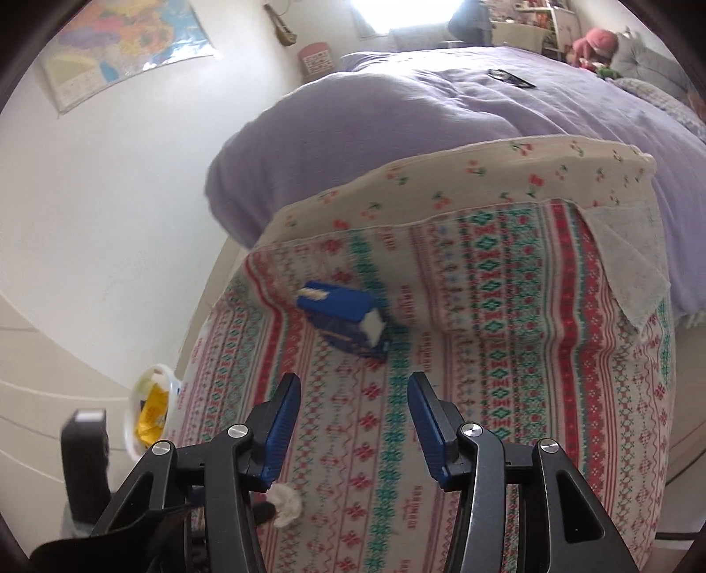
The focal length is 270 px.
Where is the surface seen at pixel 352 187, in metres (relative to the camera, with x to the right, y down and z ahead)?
(-0.001, -0.084, 0.173)

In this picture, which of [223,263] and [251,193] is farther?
[223,263]

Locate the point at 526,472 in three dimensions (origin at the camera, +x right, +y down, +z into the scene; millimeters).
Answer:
(52, 50, 60)

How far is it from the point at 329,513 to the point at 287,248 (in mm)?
233

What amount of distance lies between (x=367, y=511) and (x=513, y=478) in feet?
0.55

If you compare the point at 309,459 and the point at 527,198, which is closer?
the point at 527,198

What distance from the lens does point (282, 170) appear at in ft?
0.65

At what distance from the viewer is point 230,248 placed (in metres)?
1.00

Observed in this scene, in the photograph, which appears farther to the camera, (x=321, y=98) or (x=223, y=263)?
(x=223, y=263)

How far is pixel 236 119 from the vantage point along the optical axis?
1.03 m

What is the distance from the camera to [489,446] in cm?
6.5

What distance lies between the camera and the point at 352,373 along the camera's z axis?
0.828ft

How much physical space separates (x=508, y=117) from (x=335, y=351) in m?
0.29

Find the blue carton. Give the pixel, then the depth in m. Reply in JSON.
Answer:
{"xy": [341, 319], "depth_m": 0.188}

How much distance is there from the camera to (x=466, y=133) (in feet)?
0.51

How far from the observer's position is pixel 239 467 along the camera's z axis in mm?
62

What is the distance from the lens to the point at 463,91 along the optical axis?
0.25 meters

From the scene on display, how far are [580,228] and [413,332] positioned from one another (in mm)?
176
